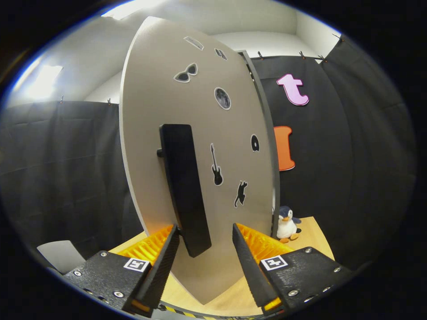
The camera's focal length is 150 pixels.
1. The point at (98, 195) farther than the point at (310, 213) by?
approximately 16.7 cm
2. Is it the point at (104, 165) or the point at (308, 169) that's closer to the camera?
the point at (308, 169)
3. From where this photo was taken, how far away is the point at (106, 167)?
approximately 112.1 cm
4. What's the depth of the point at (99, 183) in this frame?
approximately 103.5 cm
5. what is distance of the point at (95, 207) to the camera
approximately 95.2 cm
